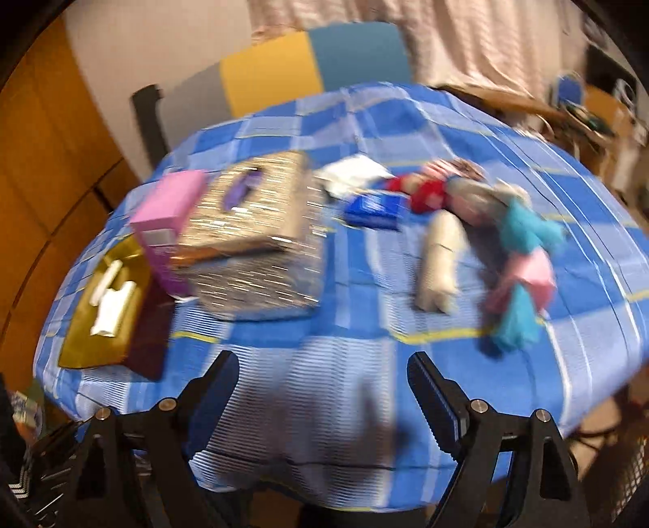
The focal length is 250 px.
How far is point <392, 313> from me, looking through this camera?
21.4 centimeters

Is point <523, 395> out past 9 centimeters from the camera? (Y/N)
Y

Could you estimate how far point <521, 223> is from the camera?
16.3 centimeters

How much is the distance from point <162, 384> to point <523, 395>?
34.5 centimeters

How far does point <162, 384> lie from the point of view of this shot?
21.2 centimeters

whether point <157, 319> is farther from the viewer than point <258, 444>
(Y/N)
Y

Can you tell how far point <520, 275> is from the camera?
14.8 centimeters

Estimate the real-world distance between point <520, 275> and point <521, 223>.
5.4 centimeters

